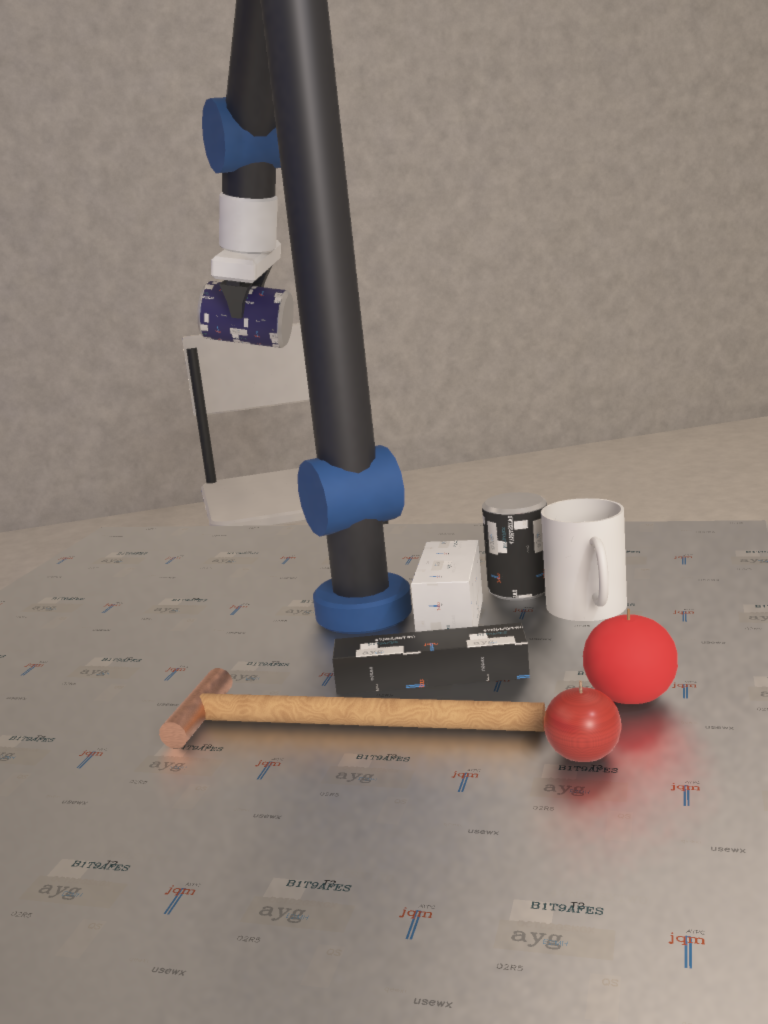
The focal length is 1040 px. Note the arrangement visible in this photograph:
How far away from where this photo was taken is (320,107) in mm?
1018

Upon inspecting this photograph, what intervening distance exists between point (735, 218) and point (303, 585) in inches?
153.31

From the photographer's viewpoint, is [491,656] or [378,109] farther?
[378,109]

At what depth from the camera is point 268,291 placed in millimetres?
1323

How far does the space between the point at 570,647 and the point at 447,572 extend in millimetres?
148

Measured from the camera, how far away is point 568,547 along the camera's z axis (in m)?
1.104

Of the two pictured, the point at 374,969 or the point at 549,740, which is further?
the point at 549,740

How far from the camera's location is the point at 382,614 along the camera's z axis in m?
1.143

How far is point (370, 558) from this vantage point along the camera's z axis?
114.7 centimetres

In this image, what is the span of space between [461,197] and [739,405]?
5.358 ft

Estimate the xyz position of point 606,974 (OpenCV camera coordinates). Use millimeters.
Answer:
(133, 276, 624)

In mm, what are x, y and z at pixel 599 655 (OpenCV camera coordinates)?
(189, 126, 913)

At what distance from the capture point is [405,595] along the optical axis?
1164mm

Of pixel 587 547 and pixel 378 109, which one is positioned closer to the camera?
pixel 587 547

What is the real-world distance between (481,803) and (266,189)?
793 mm

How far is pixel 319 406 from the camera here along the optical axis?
1104 millimetres

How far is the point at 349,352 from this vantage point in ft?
3.561
